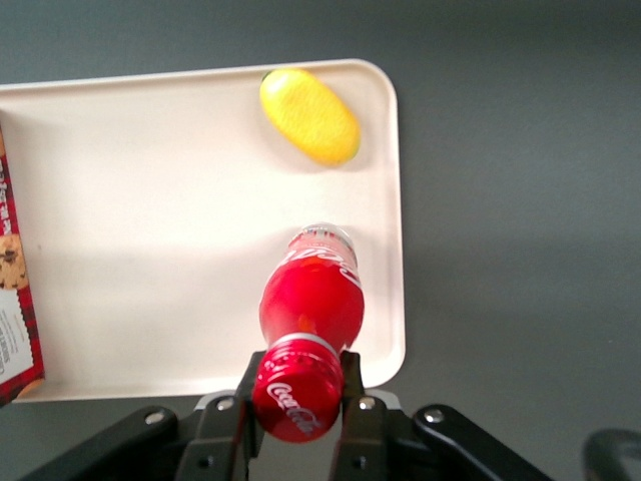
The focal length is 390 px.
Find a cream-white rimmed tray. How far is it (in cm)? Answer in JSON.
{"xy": [151, 200], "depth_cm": 31.7}
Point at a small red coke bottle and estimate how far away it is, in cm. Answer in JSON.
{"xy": [309, 302], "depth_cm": 16.2}
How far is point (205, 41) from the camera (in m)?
0.298
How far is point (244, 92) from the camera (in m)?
0.303
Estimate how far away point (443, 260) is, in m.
0.323
